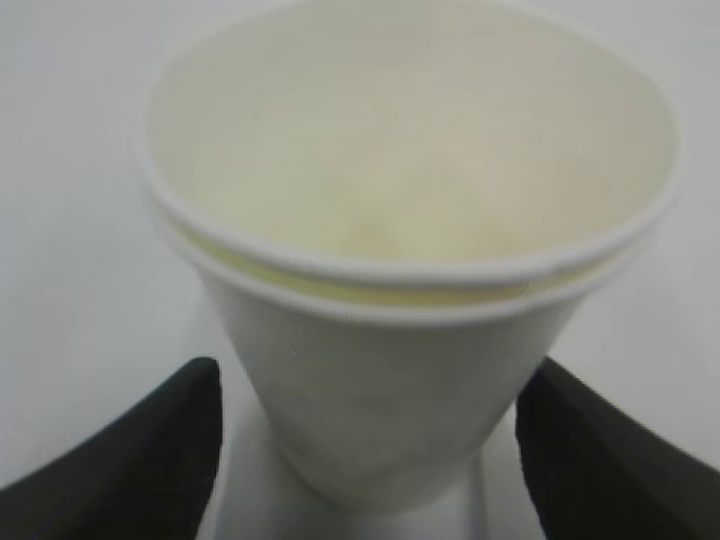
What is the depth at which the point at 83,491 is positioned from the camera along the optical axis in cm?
7.1

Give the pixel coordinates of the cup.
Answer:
(394, 259)

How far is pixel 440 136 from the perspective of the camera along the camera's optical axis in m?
0.124

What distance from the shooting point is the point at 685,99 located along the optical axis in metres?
0.252

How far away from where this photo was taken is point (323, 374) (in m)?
0.077

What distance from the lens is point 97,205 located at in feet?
0.627

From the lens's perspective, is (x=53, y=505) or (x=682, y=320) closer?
(x=53, y=505)

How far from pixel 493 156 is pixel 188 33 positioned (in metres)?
0.215

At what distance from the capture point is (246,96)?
0.317 ft

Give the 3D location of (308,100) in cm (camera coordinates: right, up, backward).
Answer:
(-1.0, 3.0, -10.8)

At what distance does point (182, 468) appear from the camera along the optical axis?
0.319ft

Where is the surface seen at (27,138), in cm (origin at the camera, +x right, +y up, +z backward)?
(-12.9, 4.4, -21.6)

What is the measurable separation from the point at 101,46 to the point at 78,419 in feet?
0.655

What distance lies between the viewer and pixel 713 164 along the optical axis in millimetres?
218

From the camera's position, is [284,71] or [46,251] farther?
[46,251]

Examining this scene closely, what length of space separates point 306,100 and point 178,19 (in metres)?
0.221

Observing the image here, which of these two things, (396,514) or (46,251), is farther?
(46,251)

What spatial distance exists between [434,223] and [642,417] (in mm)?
74
